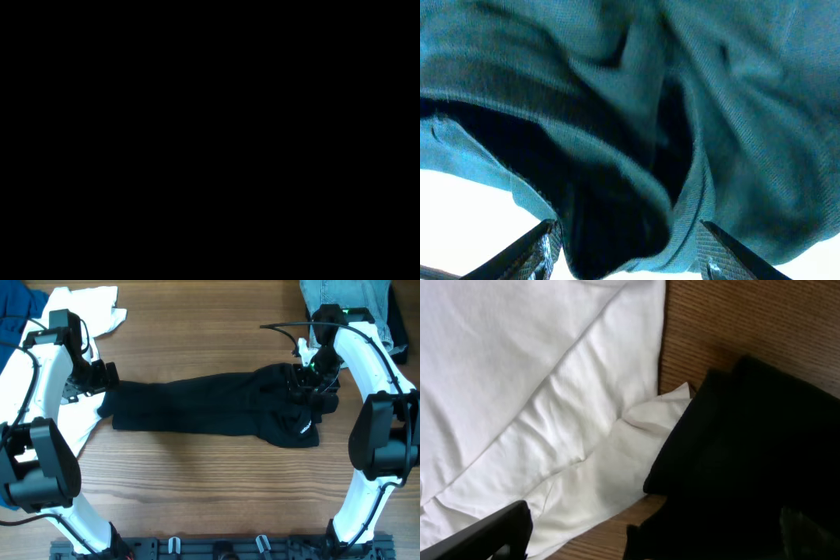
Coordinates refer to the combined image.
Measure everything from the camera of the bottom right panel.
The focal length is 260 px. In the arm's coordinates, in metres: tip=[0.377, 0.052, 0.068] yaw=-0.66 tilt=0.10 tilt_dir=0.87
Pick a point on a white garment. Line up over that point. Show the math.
White garment: pixel (507, 399)
Going straight down, the gripper lands at: (655, 436)
Gap right in the picture ~ -0.081 m
Gap up in the picture ~ 0.027 m
Picture right, in the arm's axes = (cos(yaw), sin(yaw)) = (cos(-0.66), sin(-0.66)) = (0.790, -0.613)
Picture up, in the arm's axes = (-sin(yaw), cos(yaw)) = (0.613, 0.790)
Move = gap right * picture right + gap up * picture up = -0.081 * (0.790, -0.613) + 0.027 * (0.613, 0.790) = (-0.047, 0.071) m
Target = tip + move = (0.377, 0.052) + (-0.047, 0.071) = (0.330, 0.123) m
Length of the move = sqrt((-0.047)**2 + 0.071**2) = 0.085 m
Lined up already (within 0.02 m)? 0.085 >= 0.02, so no
